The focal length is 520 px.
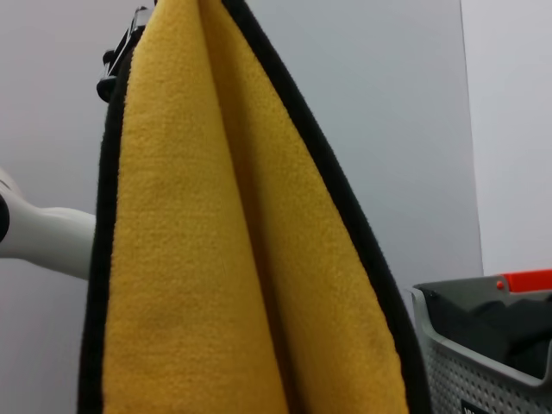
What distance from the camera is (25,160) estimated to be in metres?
0.672

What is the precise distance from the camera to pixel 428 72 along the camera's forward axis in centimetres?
81.0

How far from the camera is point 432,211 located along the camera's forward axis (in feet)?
2.648

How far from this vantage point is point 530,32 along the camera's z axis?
28.29 inches

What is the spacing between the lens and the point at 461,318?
19.61 inches

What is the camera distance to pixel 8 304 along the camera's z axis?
66.4 cm

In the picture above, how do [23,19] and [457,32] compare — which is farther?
[457,32]

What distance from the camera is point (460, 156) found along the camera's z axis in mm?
821

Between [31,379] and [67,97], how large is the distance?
1.198ft

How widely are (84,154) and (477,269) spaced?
1.987ft

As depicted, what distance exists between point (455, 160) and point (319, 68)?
258mm

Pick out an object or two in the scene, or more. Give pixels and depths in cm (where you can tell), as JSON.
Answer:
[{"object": "box", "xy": [482, 344], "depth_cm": 43.7}, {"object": "dark cloth", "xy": [510, 319]}]

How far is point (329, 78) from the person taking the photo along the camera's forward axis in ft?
2.533

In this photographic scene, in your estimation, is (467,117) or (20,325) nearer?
(20,325)

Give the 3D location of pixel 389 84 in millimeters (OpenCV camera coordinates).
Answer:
(163, -188, 794)

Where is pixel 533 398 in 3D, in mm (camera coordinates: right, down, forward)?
(164, 124, 343)

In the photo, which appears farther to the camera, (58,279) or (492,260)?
(492,260)

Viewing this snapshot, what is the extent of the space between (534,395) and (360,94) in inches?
20.91
